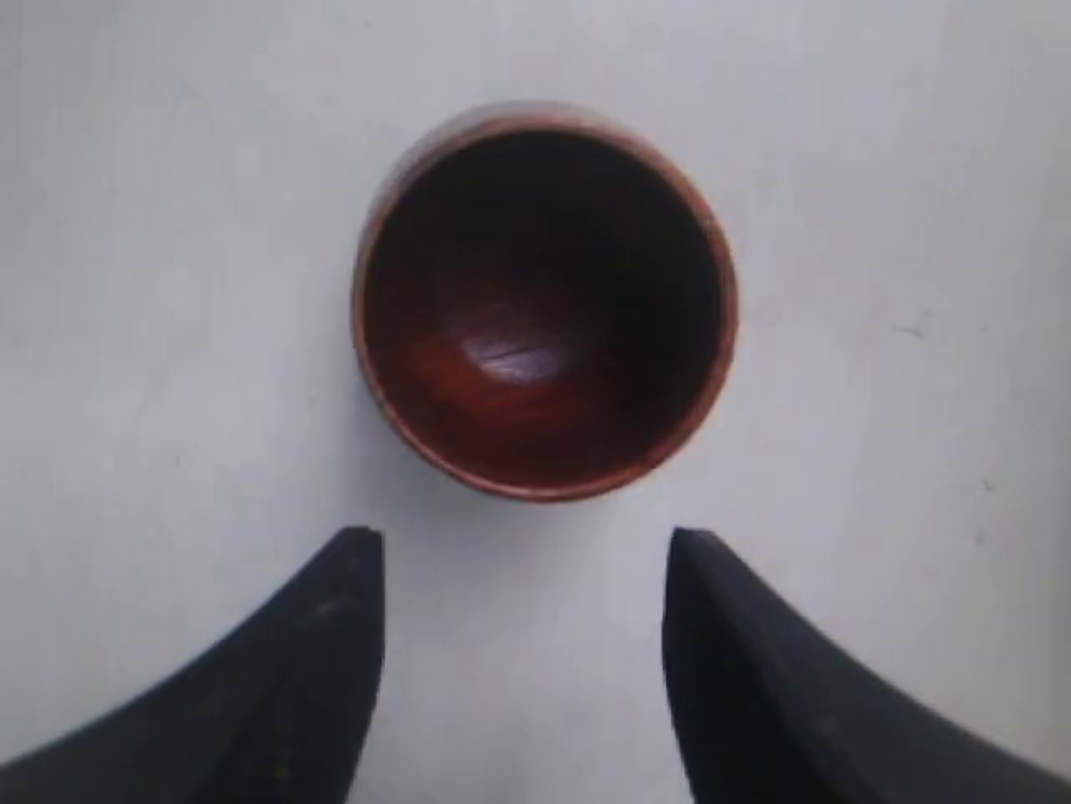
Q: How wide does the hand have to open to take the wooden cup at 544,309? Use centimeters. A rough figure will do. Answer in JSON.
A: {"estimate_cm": 7}
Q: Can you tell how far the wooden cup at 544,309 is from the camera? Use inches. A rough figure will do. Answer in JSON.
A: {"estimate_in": 8}
